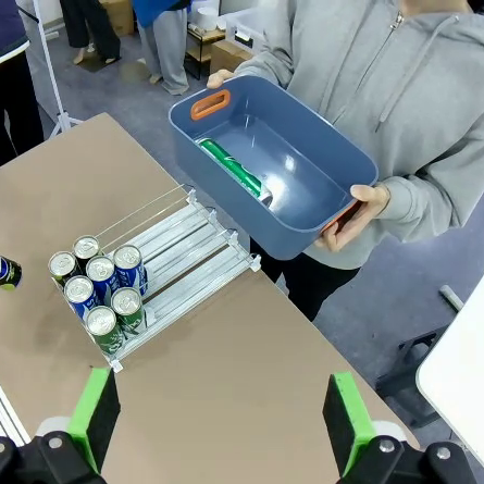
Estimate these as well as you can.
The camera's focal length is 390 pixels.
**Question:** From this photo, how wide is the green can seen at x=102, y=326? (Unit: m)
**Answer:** 0.048 m

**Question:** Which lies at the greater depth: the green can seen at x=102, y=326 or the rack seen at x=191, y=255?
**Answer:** the rack

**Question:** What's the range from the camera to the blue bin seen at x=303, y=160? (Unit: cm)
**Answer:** 67.8 cm

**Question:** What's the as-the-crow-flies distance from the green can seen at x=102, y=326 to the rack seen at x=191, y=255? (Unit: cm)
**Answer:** 29.6 cm

